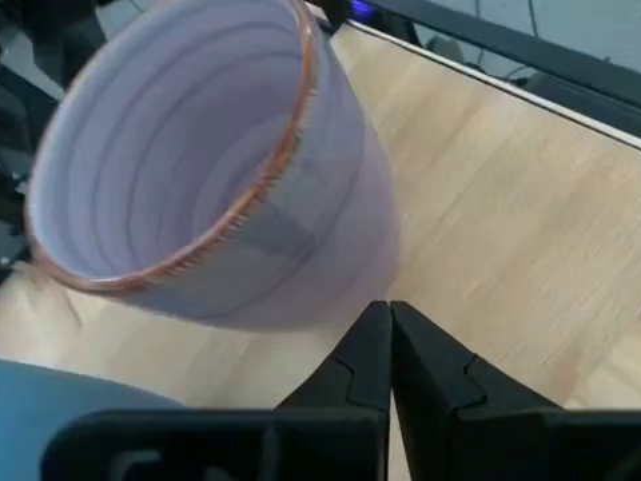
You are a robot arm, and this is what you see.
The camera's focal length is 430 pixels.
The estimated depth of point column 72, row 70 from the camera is 19.7 cm.
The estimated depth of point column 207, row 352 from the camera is 20.7 cm.
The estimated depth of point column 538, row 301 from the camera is 14.9 cm.
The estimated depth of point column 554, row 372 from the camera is 13.8 cm.
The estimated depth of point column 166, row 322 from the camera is 22.6 cm.
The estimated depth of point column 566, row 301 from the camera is 14.5 cm.
